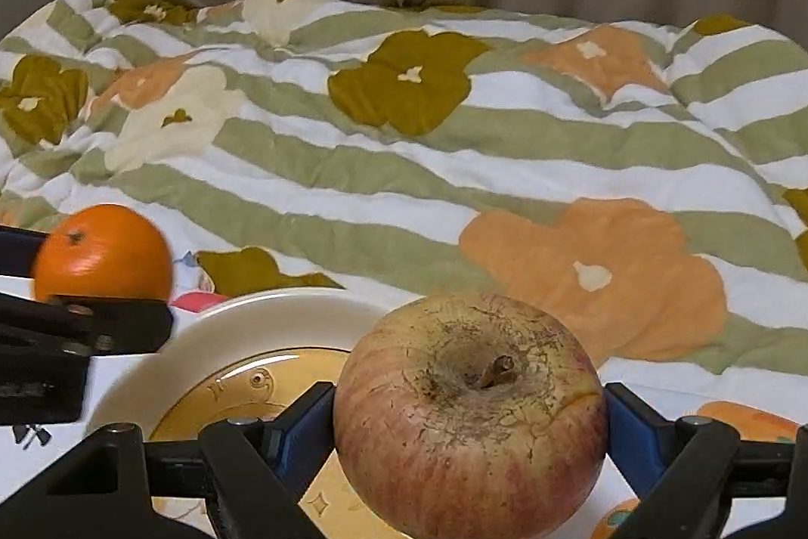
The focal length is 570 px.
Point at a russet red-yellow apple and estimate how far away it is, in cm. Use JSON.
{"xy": [471, 412], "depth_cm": 10.9}
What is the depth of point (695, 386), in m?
0.48
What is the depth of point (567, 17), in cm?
114.3
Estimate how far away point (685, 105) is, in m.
0.85
